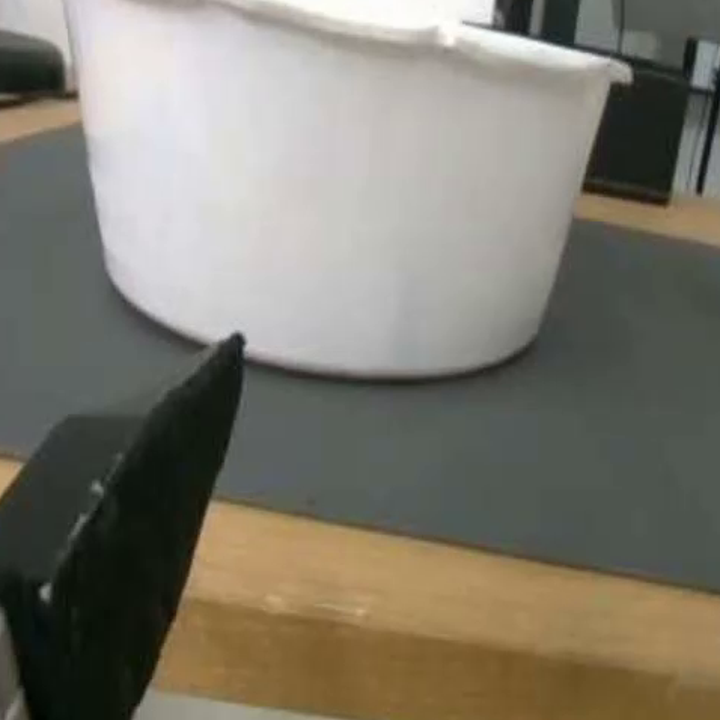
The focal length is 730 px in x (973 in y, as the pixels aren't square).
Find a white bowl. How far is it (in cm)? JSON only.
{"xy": [342, 187], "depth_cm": 23.8}
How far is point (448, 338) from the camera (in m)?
0.28
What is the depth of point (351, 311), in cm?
25.9
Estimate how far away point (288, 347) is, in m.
0.26
